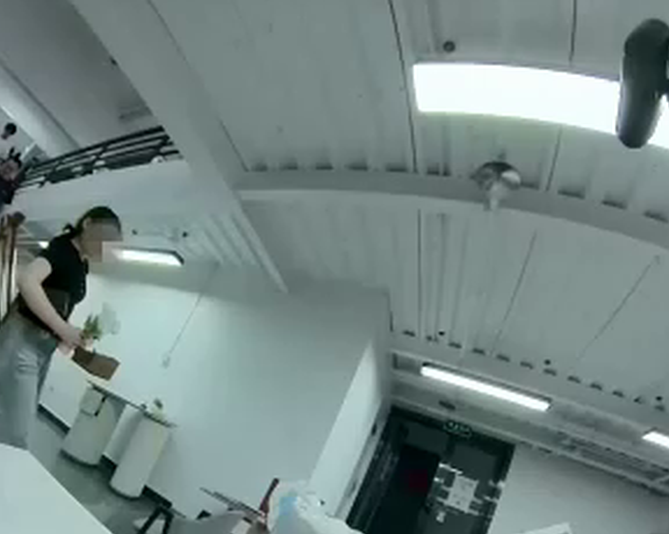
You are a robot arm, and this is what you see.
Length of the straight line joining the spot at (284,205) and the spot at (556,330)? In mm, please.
2319
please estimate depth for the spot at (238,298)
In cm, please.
350.8
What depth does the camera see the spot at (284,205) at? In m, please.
2.770
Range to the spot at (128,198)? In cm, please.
294.8
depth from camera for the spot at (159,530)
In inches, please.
61.3
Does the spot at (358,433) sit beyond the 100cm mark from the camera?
Yes
